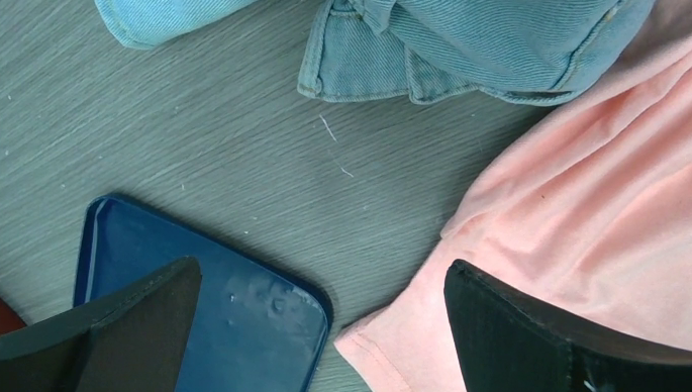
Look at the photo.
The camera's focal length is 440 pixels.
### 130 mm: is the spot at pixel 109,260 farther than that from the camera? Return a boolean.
True

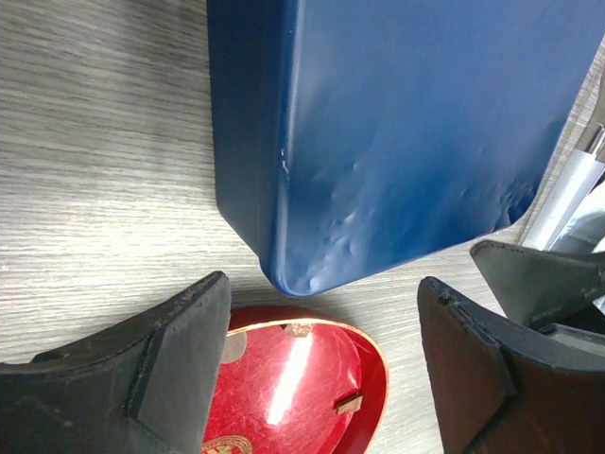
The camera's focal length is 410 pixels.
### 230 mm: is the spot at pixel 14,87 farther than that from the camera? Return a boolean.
False

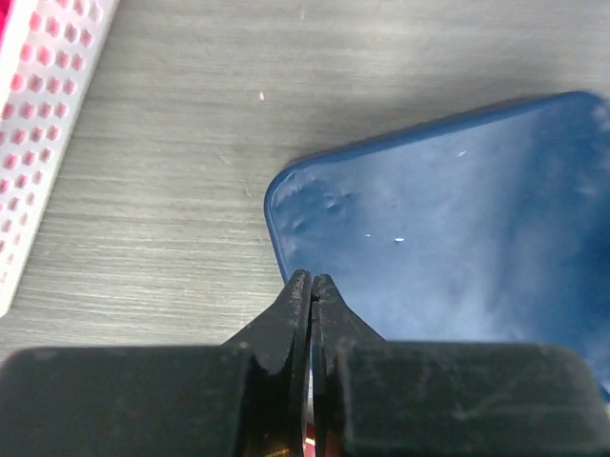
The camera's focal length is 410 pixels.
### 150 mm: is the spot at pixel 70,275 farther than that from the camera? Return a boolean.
True

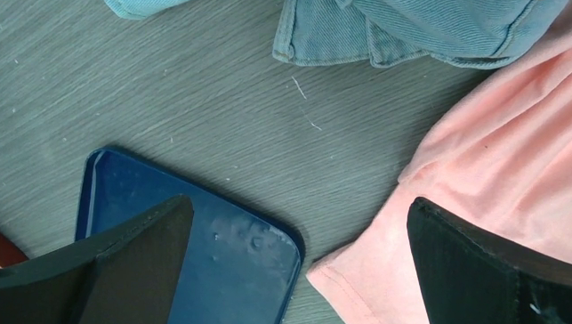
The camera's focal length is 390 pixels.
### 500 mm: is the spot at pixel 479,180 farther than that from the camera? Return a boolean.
False

